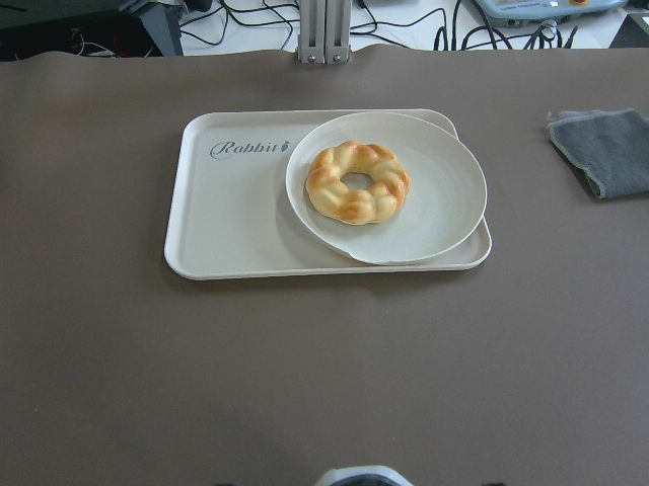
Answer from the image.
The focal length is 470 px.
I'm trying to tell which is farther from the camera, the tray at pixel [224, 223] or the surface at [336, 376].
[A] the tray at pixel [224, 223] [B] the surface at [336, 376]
A
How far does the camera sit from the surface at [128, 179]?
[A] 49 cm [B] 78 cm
A
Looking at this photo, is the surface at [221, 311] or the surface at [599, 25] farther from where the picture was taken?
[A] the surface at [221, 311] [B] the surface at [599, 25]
B
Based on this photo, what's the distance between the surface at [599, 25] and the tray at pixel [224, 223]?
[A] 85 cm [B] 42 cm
A
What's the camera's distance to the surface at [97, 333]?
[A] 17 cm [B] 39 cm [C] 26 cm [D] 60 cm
B
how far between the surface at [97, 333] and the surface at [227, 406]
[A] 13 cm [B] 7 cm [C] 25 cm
A
